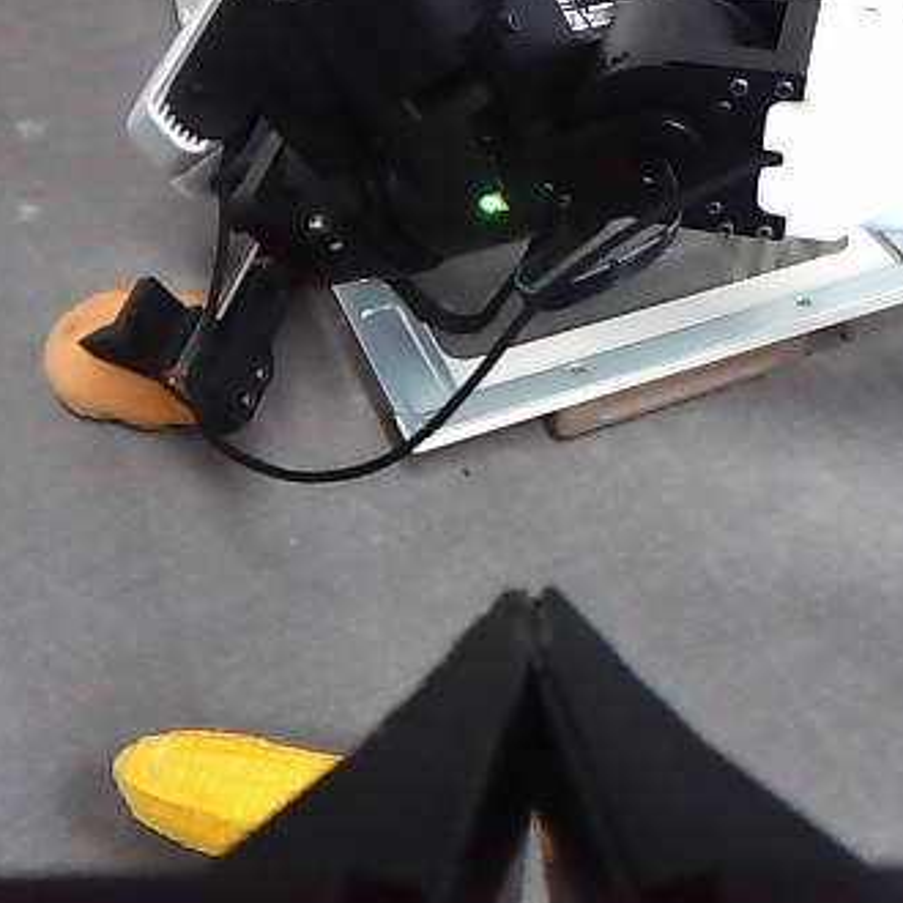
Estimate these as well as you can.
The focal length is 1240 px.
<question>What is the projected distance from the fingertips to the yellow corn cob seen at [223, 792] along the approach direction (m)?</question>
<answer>0.246</answer>
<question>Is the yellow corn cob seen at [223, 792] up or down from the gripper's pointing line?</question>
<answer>down</answer>
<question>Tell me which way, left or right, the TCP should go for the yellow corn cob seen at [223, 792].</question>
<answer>left</answer>
